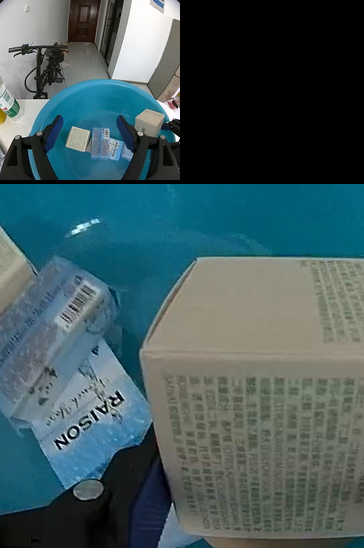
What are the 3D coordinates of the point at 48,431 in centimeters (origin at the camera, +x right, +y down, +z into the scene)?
(-6.4, 3.2, 18.9)

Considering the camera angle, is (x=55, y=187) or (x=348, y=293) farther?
(x=55, y=187)

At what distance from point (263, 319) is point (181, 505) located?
0.054 m

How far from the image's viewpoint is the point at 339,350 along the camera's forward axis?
0.074m

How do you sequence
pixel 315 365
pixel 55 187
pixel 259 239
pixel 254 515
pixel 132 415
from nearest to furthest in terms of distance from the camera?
pixel 315 365, pixel 254 515, pixel 132 415, pixel 259 239, pixel 55 187

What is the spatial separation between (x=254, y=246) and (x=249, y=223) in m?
0.013

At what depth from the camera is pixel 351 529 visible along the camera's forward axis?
97mm

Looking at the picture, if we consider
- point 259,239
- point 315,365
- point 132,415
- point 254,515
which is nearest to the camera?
point 315,365

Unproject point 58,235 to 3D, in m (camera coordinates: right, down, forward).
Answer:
(-0.083, -0.081, 0.252)

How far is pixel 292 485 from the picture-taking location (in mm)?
93

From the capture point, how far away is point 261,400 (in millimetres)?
81

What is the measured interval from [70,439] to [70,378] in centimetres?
2.9

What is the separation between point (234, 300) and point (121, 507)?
0.177ft

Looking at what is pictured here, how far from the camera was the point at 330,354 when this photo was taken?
74 millimetres

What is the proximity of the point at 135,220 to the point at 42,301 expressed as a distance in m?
0.087

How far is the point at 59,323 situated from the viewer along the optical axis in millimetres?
183

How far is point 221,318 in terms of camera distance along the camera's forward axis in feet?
0.294

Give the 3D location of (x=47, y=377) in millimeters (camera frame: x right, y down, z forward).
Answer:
(-62, 7, 184)

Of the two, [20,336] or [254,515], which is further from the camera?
[20,336]

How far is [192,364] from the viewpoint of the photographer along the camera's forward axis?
0.264ft

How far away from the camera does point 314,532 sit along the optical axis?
0.328ft

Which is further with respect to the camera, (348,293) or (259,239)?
(259,239)

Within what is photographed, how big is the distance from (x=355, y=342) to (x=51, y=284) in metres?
0.156
